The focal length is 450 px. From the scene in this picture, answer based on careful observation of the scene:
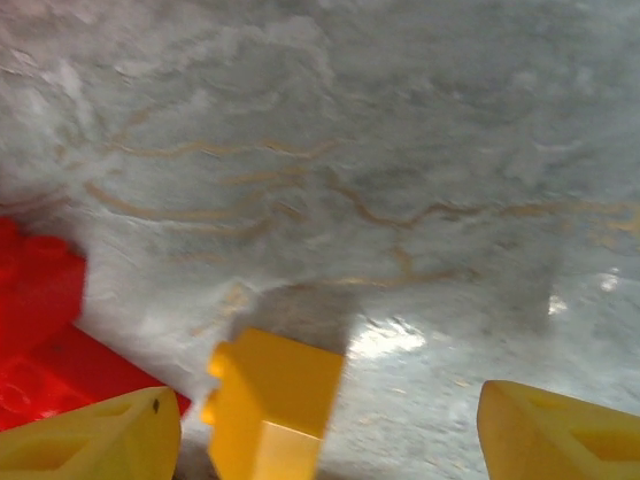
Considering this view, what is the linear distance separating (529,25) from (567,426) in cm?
7.6

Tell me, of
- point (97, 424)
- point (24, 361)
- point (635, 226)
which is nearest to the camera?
point (97, 424)

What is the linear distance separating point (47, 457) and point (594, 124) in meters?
0.120

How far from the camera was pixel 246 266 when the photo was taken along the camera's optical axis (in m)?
0.119

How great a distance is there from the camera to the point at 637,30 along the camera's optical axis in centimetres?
8.7

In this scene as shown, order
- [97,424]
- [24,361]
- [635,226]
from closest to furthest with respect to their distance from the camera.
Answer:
[97,424] < [635,226] < [24,361]

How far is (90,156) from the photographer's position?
0.393ft

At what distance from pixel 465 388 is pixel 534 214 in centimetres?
4.8

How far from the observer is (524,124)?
0.096 metres

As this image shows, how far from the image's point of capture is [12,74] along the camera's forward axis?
118mm

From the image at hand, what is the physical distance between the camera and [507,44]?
92mm

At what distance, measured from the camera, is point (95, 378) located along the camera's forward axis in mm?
125

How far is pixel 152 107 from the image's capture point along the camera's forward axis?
11.2 centimetres

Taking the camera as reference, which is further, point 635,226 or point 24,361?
point 24,361

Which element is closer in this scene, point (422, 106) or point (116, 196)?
point (422, 106)

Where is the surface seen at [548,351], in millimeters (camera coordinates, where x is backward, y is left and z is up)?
(-109, -56, -27)

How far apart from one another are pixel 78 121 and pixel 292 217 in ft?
0.204

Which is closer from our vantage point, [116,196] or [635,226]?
[635,226]

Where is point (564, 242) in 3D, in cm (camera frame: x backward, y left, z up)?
(-10.1, -5.6, -0.1)

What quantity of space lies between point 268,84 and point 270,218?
1.28 inches

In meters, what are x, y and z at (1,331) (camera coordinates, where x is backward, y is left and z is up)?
(-0.105, 0.074, -0.021)

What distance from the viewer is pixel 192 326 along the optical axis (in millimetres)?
128
